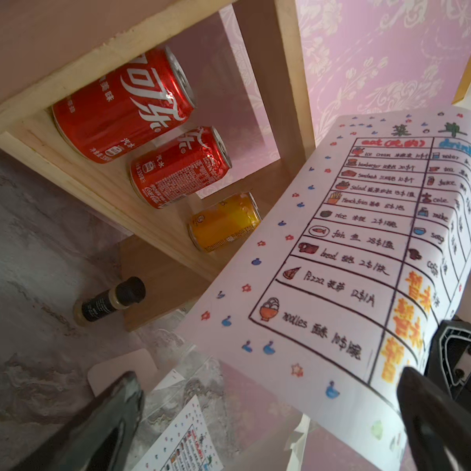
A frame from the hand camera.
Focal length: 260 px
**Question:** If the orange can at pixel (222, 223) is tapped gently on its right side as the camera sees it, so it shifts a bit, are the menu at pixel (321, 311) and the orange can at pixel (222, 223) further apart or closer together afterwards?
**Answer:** further apart

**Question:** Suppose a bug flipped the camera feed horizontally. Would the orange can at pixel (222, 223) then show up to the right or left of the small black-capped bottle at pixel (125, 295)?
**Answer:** left

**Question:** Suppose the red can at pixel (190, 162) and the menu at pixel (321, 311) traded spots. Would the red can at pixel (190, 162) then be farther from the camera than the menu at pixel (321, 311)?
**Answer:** no

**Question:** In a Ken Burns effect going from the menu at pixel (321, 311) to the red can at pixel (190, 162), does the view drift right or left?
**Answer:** left

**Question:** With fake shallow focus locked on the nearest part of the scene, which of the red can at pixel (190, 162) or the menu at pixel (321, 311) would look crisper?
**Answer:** the menu

